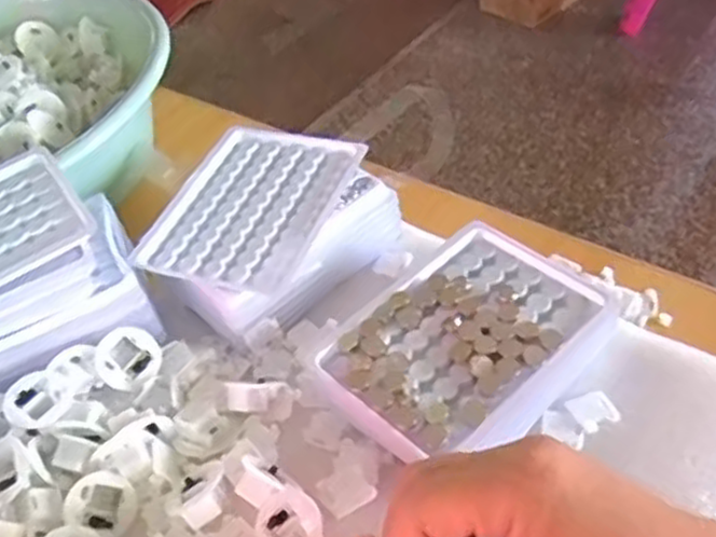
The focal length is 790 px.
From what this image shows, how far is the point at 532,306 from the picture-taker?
15.46 inches

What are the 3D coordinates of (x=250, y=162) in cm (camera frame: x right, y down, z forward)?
(-6.7, -6.6, 49.2)

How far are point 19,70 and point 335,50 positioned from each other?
180.1 cm

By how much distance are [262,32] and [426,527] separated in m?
2.103

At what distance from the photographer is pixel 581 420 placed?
385mm

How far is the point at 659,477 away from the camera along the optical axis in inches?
14.25

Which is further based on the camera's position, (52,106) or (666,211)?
(666,211)

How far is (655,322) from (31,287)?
328 millimetres

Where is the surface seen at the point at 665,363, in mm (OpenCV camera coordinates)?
(158, 49, 401)

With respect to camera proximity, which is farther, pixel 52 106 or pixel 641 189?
pixel 641 189

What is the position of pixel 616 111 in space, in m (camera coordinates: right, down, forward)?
(0.598, -0.363, 1.809)

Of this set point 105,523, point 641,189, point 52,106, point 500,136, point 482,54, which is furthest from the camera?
point 482,54

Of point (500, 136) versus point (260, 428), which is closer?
point (260, 428)

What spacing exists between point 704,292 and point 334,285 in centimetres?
21.3

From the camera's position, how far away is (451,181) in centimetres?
166.4

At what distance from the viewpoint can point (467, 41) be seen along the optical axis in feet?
6.959

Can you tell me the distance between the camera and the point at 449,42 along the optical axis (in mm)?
2116

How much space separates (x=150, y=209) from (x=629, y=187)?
131.4 centimetres

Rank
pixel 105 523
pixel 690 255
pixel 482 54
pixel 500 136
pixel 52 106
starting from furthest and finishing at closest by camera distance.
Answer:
pixel 482 54, pixel 500 136, pixel 690 255, pixel 52 106, pixel 105 523

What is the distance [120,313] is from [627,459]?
0.271m

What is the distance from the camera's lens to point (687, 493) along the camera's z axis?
0.357 m

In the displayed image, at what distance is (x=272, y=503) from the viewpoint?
0.361m

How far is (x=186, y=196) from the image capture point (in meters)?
0.478
